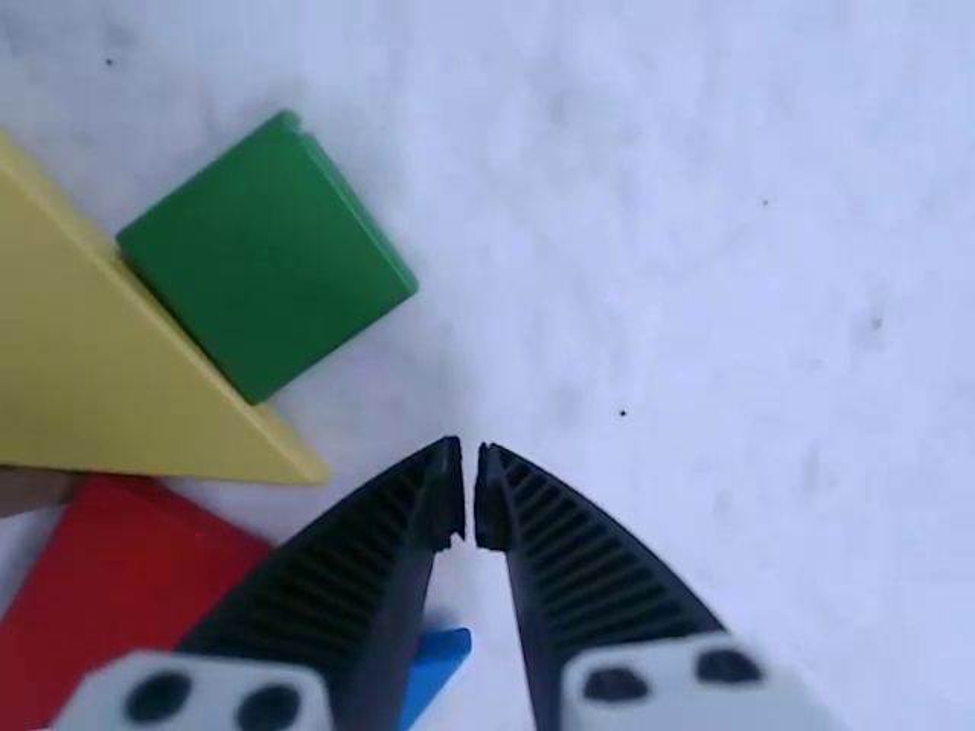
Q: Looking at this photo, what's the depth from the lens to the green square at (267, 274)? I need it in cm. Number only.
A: 11.4
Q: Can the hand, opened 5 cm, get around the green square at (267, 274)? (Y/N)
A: Y
